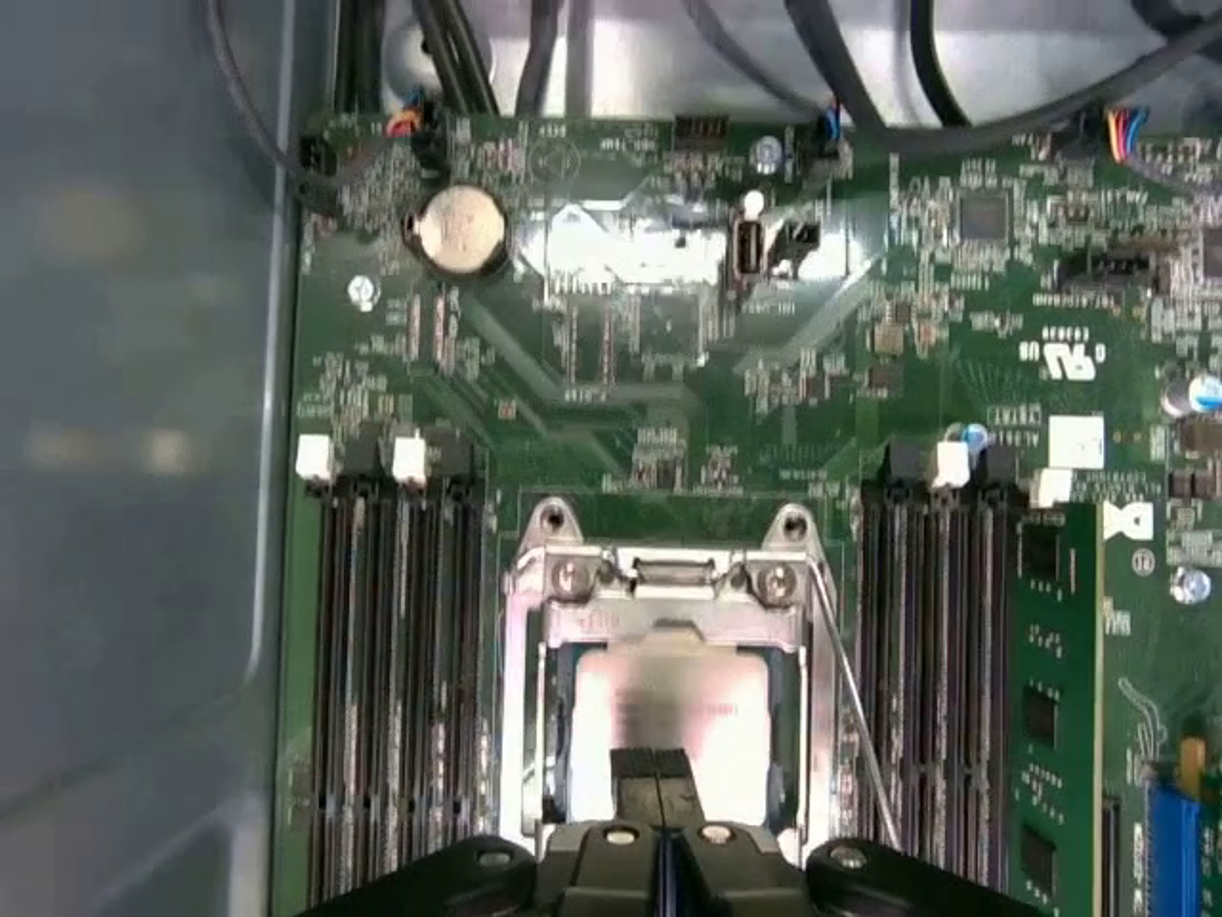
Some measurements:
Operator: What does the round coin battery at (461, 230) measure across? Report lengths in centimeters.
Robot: 2.3 cm.
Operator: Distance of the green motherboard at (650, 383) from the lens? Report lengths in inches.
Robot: 7.0 in.
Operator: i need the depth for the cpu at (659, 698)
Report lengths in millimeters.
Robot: 166 mm.
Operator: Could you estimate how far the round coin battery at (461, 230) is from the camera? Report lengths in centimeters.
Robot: 17.3 cm.
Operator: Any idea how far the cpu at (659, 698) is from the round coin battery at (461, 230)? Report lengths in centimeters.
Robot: 11.4 cm.
